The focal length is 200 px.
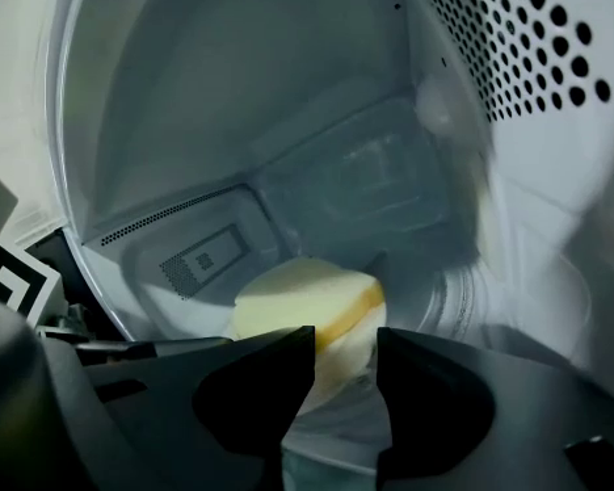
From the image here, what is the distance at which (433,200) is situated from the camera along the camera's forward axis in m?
0.21

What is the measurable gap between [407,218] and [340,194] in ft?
0.33

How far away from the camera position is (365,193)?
25.2cm

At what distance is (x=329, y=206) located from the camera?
28.9 cm

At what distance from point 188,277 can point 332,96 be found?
10.97 inches

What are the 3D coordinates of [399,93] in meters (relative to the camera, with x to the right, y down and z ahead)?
(0.097, -0.171, 0.168)

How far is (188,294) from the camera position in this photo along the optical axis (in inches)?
9.75

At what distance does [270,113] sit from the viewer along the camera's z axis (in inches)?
7.23

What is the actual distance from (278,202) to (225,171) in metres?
0.11

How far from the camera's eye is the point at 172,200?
224 millimetres

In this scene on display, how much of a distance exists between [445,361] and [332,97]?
0.772 feet

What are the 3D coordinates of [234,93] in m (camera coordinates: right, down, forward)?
(-0.065, -0.120, 0.135)

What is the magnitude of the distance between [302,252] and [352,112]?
23.6 centimetres

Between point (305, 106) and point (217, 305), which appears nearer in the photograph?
point (305, 106)

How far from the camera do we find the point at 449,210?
19.9cm

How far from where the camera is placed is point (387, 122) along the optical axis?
0.19 m

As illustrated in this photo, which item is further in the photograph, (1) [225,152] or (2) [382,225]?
(2) [382,225]

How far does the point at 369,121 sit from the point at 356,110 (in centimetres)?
2.1

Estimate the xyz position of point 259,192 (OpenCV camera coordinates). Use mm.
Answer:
(-85, -91, 340)

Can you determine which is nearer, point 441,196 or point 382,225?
point 441,196

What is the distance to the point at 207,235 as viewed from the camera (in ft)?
0.93
